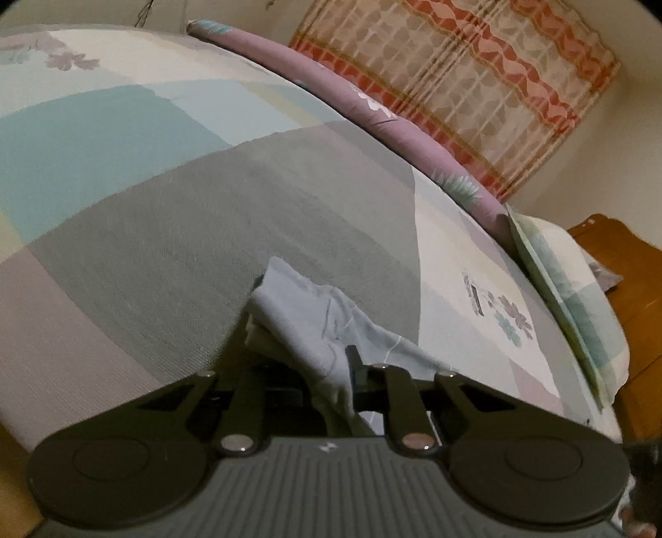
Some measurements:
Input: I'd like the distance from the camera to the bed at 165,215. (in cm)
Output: 17.1 centimetres
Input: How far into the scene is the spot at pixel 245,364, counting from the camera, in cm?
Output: 13.8 centimetres
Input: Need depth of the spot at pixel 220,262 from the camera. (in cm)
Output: 17.4 centimetres
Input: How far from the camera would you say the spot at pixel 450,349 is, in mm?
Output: 258 millimetres
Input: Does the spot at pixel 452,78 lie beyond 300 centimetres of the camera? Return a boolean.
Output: false
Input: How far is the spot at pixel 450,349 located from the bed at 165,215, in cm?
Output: 25.1 centimetres
